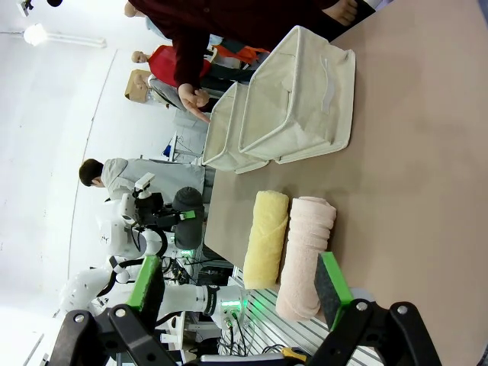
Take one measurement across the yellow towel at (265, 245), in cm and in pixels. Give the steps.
Physical size ≈ 21.6 cm
Edge pixels: (258, 288), (274, 192)
Size in the image = √((274 - 258)² + (288 - 192)²) = 97 px
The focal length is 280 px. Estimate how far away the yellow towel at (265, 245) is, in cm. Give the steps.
Distance from the camera = focal length · physical size / size in the image = 280 · 21.6 / 97 = 62.4 cm
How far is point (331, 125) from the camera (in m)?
0.47
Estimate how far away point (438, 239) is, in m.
0.28
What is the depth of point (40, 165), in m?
3.93
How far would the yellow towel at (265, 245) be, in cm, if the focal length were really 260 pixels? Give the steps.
Distance from the camera = focal length · physical size / size in the image = 260 · 21.6 / 97 = 57.9 cm
